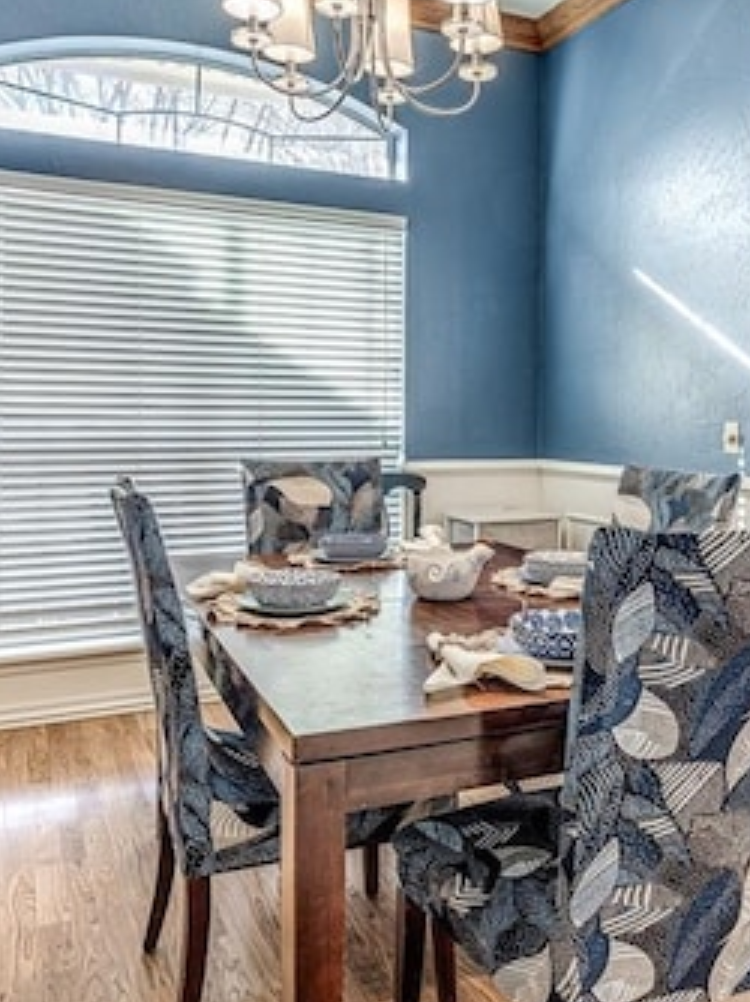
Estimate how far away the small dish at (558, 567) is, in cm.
236.6
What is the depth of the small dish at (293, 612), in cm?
200.0
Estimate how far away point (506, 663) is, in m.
1.522
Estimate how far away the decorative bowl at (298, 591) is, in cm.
198.9
